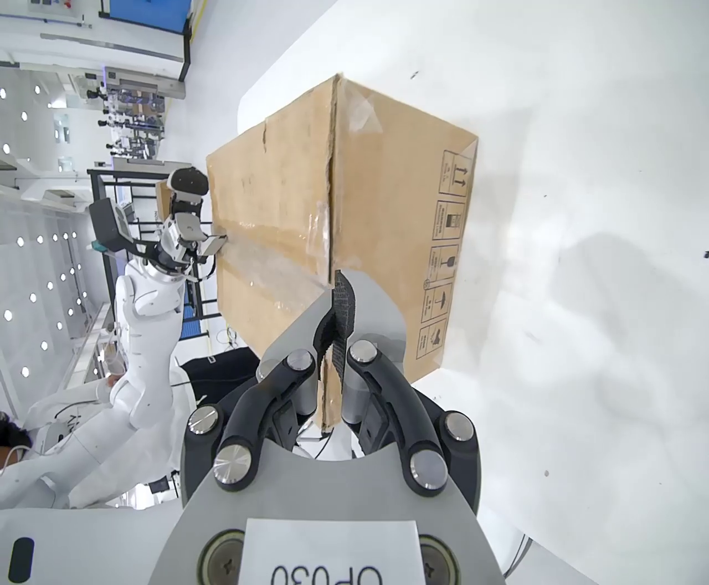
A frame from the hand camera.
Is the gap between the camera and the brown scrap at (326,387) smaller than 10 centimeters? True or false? False
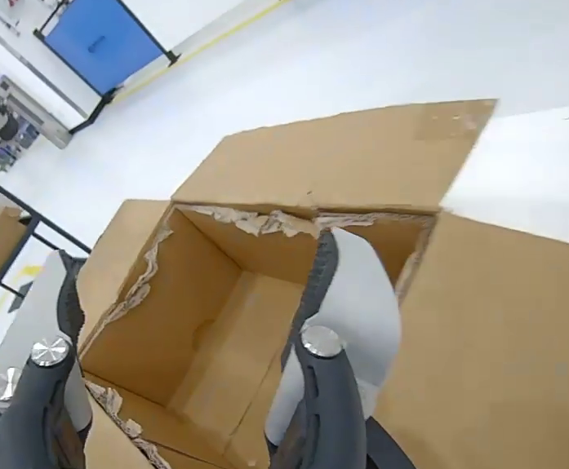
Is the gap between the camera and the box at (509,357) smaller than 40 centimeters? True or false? True
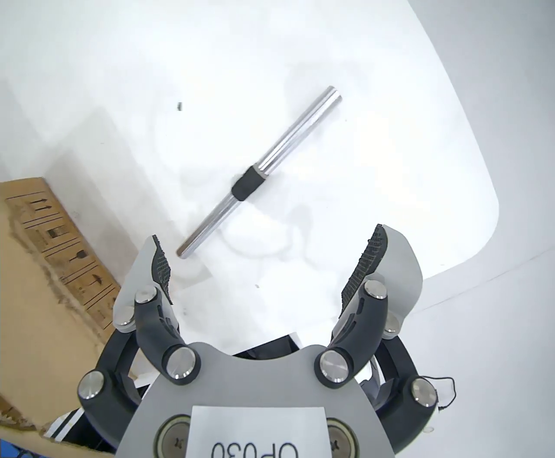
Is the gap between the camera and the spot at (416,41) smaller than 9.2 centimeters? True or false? False
